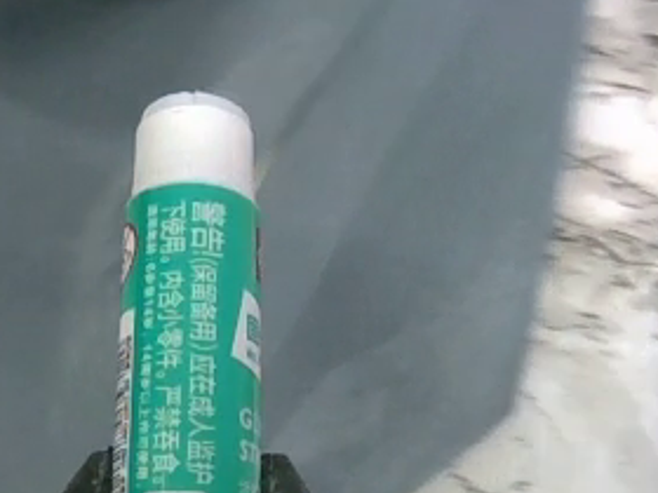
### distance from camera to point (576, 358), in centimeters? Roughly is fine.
23

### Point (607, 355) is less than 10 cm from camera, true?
no

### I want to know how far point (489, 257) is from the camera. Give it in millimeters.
233

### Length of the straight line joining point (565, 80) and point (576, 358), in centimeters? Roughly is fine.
7

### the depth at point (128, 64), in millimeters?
241

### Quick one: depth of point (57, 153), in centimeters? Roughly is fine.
24

